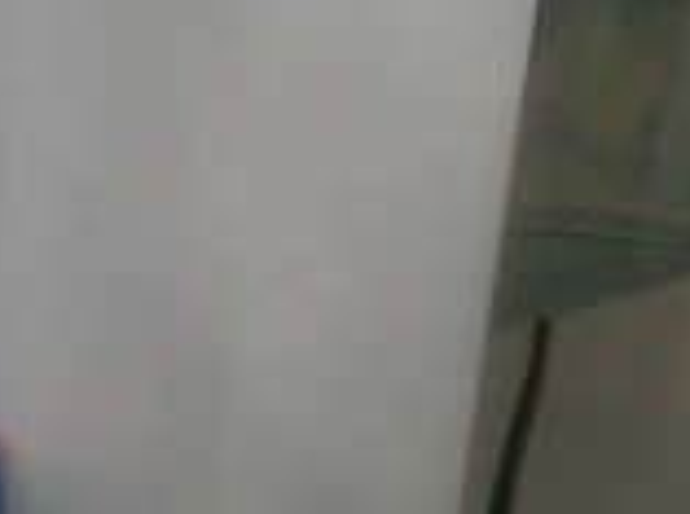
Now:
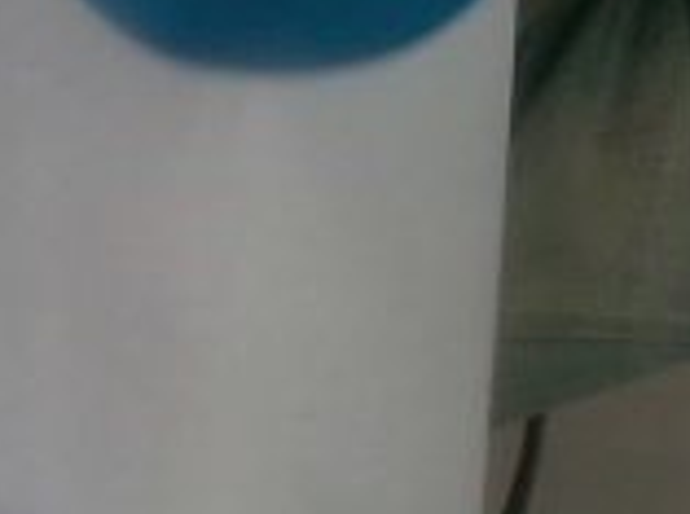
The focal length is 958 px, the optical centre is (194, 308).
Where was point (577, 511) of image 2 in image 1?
[539, 457]
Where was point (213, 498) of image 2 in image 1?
[170, 368]
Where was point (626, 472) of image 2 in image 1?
[590, 419]
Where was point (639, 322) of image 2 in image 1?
[649, 220]
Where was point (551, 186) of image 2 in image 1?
[565, 61]
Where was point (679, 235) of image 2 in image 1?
out of view
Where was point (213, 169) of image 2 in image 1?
out of view
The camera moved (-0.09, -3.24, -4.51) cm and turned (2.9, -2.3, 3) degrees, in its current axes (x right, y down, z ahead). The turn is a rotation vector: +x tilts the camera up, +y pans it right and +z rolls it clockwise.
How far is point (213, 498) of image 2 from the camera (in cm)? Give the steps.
Same point in image 1: (170, 368)
Lens distortion: small
With the camera's turn undone = (170, 368) rotated by (-2.9, 2.3, -3) degrees = (213, 417)
Shift in y = 417 − 498 = -81 px
Pixels from centre = 417 − 308 = 109 px
Depth = (focal length × move down − pixels from centre × move ahead) ÷ shift = (958 × (-3.24) − 109 × (-4.51)) ÷ (-81) = (-3103.92 − (-491.59)) ÷ (-81) = -2612.33 ÷ (-81) = 32.3 cm
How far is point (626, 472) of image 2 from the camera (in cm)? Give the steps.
Same point in image 1: (590, 419)
Lens distortion: small
With the camera's turn undone = (590, 419) rotated by (-2.9, 2.3, -3) degrees = (645, 448)
Shift in y = 448 − 472 = -24 px
Pixels from centre = 448 − 308 = 140 px
Depth = (focal length × move down − pixels from centre × move ahead) ÷ shift = (958 × (-3.24) − 140 × (-4.51)) ÷ (-24) = (-3103.92 − (-631.4)) ÷ (-24) = -2472.52 ÷ (-24) = 103.0 cm
